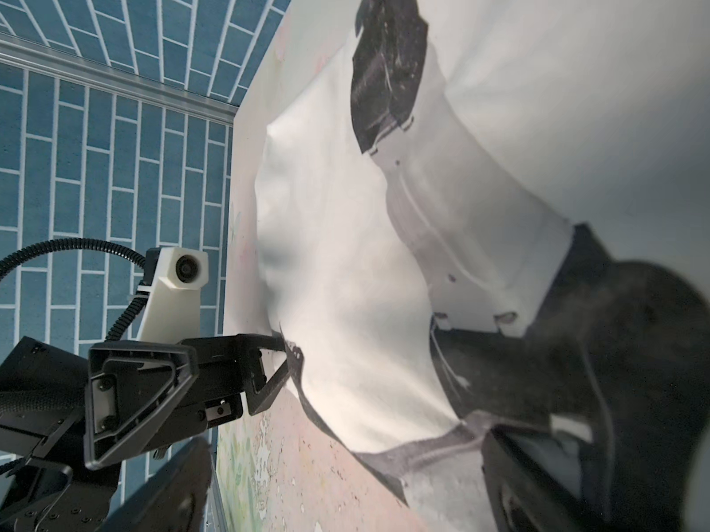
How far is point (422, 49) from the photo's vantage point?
12.4 cm

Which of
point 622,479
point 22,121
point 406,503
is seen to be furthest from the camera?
point 22,121

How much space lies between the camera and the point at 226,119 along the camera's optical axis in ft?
2.133

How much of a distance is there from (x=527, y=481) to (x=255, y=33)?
0.552 meters

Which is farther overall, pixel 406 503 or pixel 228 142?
pixel 228 142

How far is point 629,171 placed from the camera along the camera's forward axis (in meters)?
0.076

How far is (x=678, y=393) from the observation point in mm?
66

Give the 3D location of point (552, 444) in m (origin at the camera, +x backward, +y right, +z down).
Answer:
(-0.083, 0.054, 0.046)

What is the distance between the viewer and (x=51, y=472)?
0.673 feet

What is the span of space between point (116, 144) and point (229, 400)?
0.579 metres

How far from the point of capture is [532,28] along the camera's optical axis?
0.300 feet

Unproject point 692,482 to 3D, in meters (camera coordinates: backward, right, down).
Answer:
(-0.064, 0.070, 0.042)

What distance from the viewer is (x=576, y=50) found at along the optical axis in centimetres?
8.4

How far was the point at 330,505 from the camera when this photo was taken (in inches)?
7.94

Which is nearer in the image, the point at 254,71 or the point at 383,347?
the point at 383,347

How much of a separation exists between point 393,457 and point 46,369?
0.799 ft

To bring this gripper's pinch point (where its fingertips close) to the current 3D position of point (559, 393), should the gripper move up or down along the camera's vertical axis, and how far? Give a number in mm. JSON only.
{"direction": "up", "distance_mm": 21}

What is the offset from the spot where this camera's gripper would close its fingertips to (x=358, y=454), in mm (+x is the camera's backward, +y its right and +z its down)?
(-51, 7, 33)

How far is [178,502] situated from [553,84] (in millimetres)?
144

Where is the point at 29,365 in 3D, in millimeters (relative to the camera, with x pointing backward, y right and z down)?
(-192, -223, 64)

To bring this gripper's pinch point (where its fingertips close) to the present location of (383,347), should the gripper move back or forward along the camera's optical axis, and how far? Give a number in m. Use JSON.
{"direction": "forward", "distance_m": 0.041}

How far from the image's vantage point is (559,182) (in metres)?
0.086

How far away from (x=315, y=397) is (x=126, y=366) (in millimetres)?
106

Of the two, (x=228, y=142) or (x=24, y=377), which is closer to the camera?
(x=24, y=377)

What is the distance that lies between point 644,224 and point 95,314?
0.747m

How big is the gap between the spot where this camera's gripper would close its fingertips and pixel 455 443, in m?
0.043

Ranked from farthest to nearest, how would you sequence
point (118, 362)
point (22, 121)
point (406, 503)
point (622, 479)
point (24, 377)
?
1. point (22, 121)
2. point (24, 377)
3. point (118, 362)
4. point (406, 503)
5. point (622, 479)
